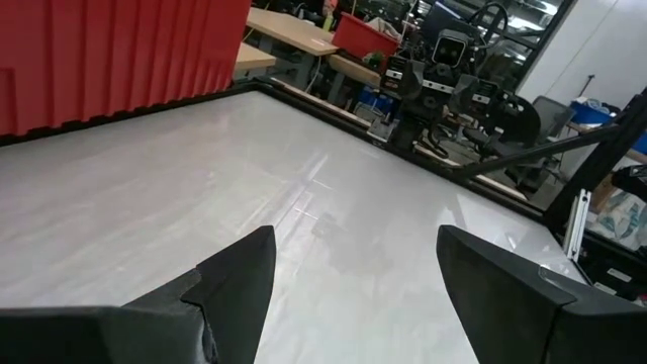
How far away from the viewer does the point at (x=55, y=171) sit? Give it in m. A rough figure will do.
roughly 0.32 m
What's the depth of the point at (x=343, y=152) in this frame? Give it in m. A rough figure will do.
roughly 0.68 m
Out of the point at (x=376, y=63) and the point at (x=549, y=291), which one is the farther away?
the point at (x=376, y=63)
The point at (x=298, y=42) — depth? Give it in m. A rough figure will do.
roughly 1.80 m
